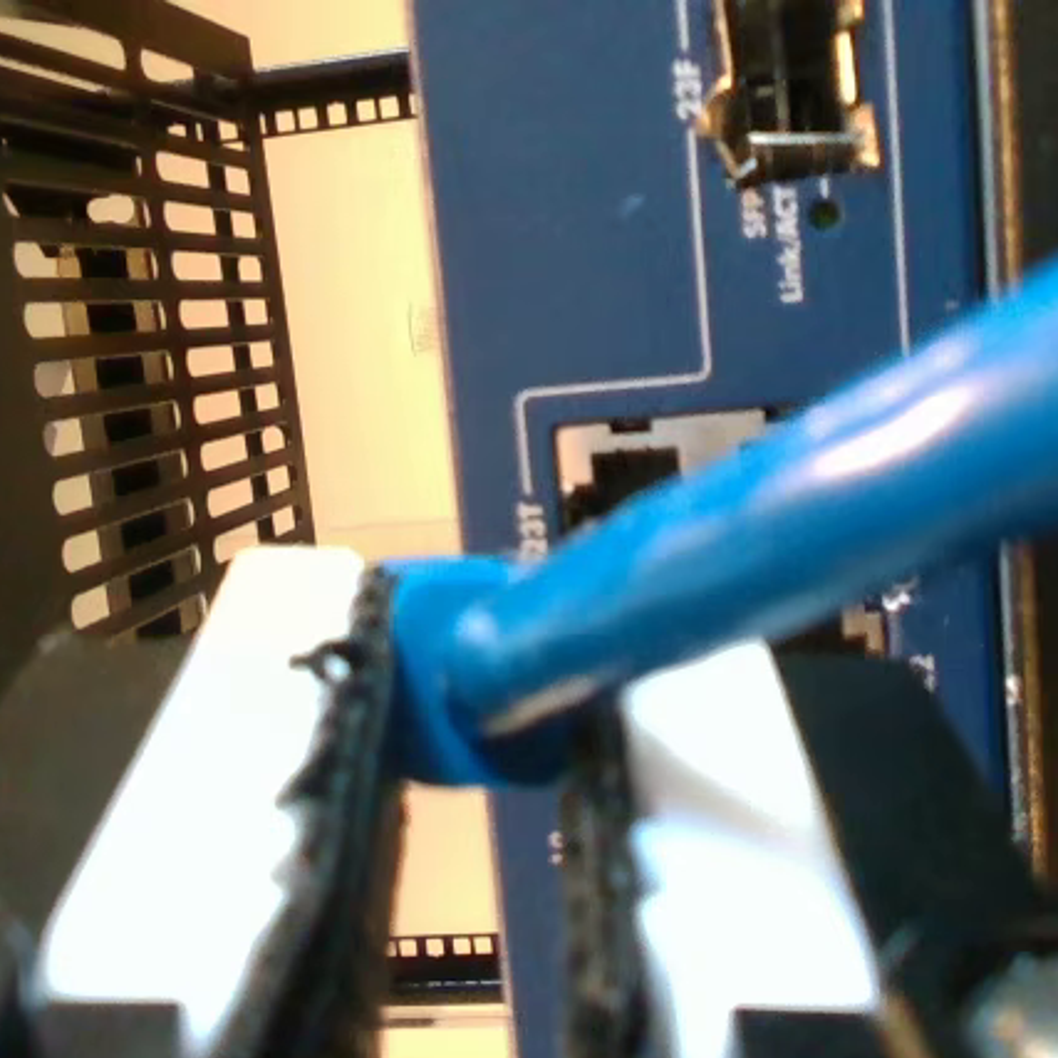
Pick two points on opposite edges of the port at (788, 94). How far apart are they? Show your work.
Actual span ≈ 1.2 cm
Opposite edges: (709, 94), (861, 94)
Apparent span = 861 - 709 = 152 px
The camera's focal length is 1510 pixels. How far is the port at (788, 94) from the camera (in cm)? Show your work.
Depth = focal length * actual span / apparent span = 1510 * 1.2 / 152 = 11.9 cm
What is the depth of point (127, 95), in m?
0.417
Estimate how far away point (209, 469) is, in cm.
45.0
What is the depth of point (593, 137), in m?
0.121
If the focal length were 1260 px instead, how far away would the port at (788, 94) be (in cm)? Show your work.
Depth = focal length * actual span / apparent span = 1260 * 1.2 / 152 = 9.9 cm
